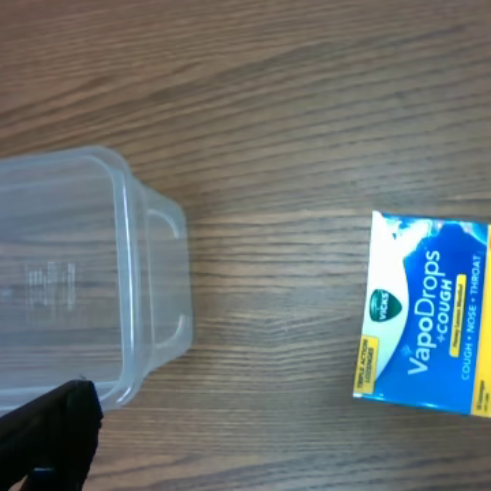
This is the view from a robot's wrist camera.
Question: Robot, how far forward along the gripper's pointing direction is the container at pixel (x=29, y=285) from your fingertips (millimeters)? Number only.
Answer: 219

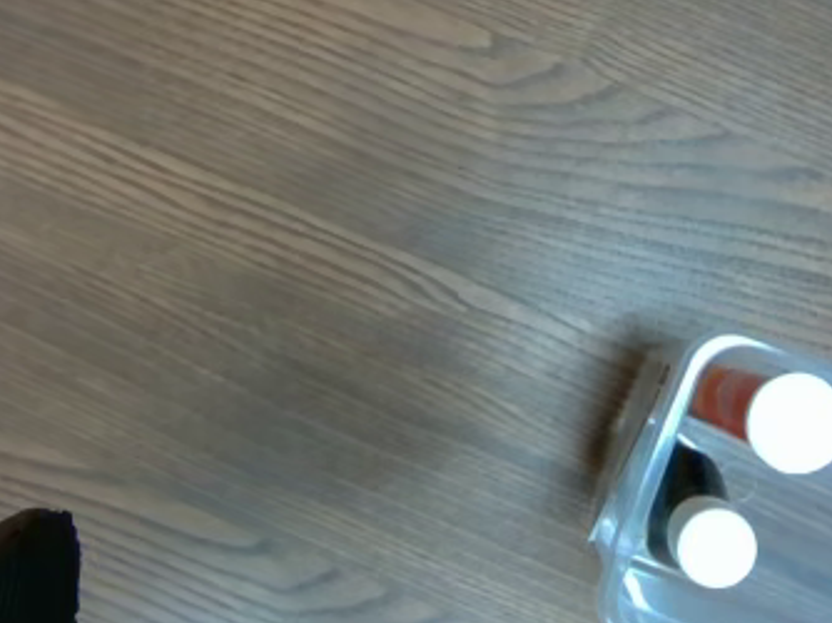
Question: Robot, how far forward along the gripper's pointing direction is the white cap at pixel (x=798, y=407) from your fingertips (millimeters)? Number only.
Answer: 159

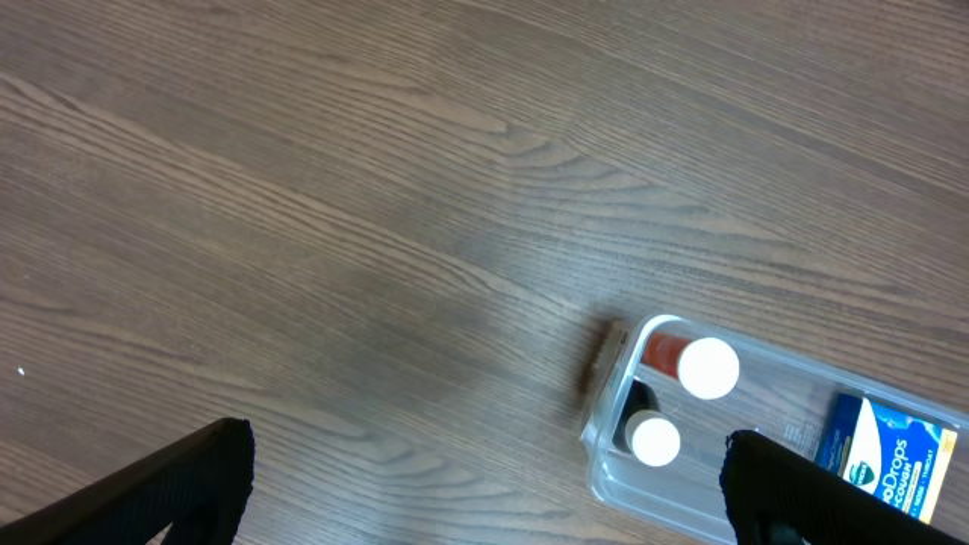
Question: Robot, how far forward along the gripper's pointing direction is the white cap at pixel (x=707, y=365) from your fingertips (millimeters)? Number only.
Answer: 155

